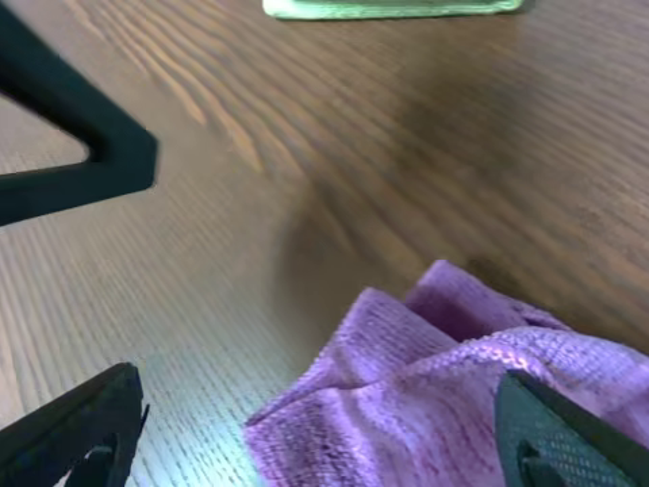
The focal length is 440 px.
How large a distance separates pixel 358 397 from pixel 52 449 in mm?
99

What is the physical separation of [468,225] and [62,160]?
0.271m

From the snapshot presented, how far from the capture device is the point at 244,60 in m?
0.289

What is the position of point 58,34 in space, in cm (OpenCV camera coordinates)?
(-23.0, -18.1, 37.2)

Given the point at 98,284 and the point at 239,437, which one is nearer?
the point at 239,437

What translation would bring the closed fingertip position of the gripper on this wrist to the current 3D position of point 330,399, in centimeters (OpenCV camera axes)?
(0.4, 1.9, 5.6)

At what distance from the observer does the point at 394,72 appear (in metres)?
0.249

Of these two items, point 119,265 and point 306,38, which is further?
point 306,38

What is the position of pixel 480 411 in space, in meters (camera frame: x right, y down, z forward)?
(0.047, 0.051, 0.134)

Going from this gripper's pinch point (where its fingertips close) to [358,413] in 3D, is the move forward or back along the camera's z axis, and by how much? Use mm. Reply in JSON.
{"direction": "forward", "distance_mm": 50}

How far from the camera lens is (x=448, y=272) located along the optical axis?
0.543 ft

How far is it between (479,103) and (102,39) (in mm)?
301

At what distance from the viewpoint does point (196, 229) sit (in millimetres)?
241

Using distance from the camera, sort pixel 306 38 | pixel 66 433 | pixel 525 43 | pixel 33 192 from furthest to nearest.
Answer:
pixel 306 38 > pixel 525 43 > pixel 33 192 > pixel 66 433

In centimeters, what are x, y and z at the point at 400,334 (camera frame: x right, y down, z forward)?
(2.5, 3.0, 14.6)

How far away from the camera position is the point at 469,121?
223mm

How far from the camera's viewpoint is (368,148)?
232 millimetres

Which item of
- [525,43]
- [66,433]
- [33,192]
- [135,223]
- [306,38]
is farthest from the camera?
[306,38]

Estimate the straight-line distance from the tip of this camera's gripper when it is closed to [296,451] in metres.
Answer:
0.064

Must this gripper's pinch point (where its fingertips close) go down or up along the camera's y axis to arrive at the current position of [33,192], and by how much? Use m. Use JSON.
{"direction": "up", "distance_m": 0.045}

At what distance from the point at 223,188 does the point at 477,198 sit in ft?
0.445

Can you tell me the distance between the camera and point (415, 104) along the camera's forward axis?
23.6cm

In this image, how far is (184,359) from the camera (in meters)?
0.211

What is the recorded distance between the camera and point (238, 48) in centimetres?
29.5

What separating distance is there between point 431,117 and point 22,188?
192 mm

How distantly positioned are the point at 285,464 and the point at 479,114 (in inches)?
7.22

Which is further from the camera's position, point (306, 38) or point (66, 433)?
point (306, 38)
